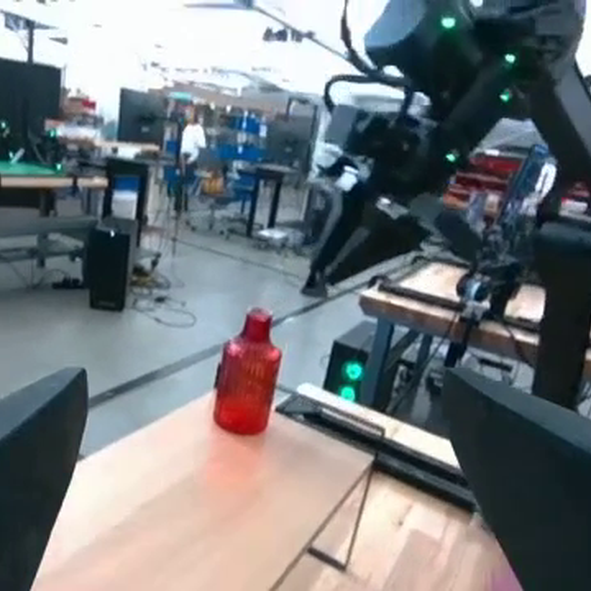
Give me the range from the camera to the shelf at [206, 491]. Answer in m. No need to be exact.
0.45
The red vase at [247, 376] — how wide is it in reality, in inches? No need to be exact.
2
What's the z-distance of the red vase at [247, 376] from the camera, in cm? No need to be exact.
53
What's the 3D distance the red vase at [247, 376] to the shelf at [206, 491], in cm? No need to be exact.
12
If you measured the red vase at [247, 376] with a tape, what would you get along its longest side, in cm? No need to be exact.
13
